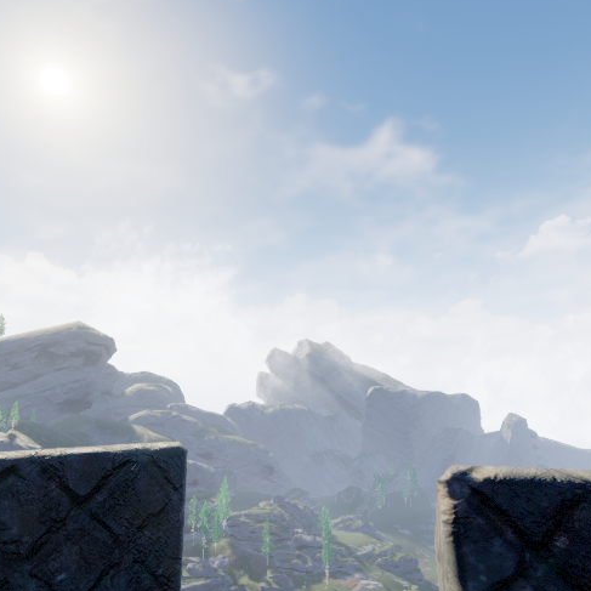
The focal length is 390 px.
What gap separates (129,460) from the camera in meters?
1.61

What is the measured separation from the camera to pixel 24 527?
4.58ft

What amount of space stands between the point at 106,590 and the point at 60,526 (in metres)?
0.31

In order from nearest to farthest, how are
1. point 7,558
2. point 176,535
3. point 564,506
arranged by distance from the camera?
point 564,506 < point 7,558 < point 176,535

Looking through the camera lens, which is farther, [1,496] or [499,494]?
[1,496]

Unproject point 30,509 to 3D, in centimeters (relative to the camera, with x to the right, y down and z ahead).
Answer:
(-99, 80, 142)

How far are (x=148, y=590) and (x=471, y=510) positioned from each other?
1308 mm

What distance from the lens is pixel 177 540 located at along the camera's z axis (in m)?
1.65

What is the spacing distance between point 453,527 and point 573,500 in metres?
0.30

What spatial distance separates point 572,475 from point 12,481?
181 centimetres

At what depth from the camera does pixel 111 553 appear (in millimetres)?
1511

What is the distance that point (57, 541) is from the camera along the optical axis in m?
1.44

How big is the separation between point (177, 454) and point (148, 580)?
1.54 feet

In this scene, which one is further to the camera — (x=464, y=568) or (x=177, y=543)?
(x=177, y=543)

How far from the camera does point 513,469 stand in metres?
1.09

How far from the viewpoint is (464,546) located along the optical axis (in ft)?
3.44

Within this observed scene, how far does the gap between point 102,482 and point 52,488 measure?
18 cm

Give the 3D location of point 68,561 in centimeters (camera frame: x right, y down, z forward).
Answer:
(-86, 100, 144)

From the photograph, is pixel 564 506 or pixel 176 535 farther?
pixel 176 535

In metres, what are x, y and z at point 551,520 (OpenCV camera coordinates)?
(0.63, 0.56, 1.02)

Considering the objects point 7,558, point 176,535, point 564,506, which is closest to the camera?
point 564,506

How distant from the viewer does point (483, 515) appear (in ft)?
3.46

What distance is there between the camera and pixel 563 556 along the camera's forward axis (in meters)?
0.99
